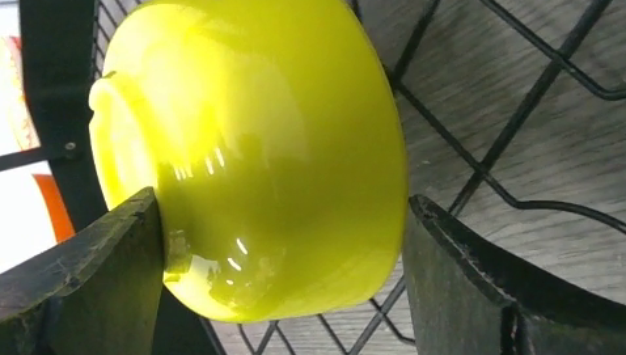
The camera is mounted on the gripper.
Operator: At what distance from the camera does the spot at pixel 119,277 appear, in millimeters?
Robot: 105 millimeters
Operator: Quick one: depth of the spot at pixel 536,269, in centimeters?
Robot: 9.7 centimeters
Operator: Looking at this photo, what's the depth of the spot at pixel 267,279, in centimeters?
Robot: 13.4 centimeters
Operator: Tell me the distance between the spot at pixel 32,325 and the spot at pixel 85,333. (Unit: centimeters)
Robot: 1.9 centimeters
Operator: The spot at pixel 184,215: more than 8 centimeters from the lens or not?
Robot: yes
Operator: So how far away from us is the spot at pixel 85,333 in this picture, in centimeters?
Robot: 8.9 centimeters
